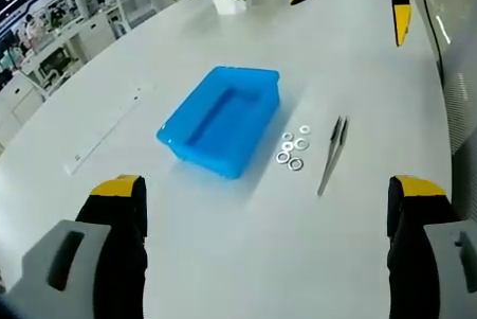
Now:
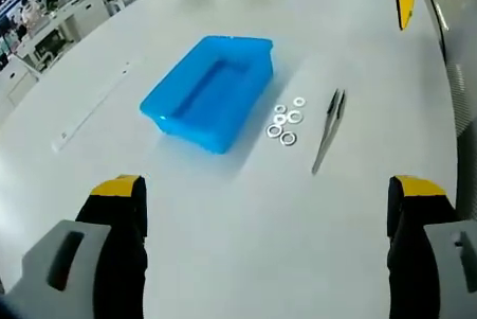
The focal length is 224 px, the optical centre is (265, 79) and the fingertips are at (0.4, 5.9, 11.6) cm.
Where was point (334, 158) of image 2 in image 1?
[337, 181]
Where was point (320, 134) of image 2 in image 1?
[325, 159]
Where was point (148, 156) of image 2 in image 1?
[162, 179]
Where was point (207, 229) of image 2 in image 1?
[222, 247]
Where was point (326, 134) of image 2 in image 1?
[330, 159]
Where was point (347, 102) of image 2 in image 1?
[349, 128]
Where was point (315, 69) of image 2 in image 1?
[319, 94]
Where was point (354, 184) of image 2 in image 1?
[356, 204]
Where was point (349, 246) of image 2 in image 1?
[352, 259]
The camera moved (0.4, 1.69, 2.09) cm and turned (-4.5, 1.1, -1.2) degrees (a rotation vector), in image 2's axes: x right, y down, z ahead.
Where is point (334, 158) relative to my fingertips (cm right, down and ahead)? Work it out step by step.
In image 1: (337, 181)
Lens distortion: too large to triangulate
Estimated depth ≈ 21.5 cm
Right of the camera ≈ 7.1 cm
Down from the camera ≈ 8.2 cm
Offset = (right, down, depth) - fingertips = (7.1, 8.2, 21.5) - (0.4, 5.9, 11.6) = (6.7, 2.3, 9.9) cm
Between the fingers? no
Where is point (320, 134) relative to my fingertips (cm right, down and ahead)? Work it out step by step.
In image 1: (325, 159)
Lens distortion: small
With the camera's turn undone = (325, 159) rotated by (4.5, -1.1, 1.2) degrees = (318, 140)
Disparity in y = 140 - 134 = 6 px, too small to triangulate
Estimated depth ≈ 24.1 cm
Right of the camera ≈ 6.3 cm
Down from the camera ≈ 6.1 cm
Offset = (right, down, depth) - fingertips = (6.3, 6.1, 24.1) - (0.4, 5.9, 11.6) = (5.9, 0.2, 12.5) cm
Between the fingers? no
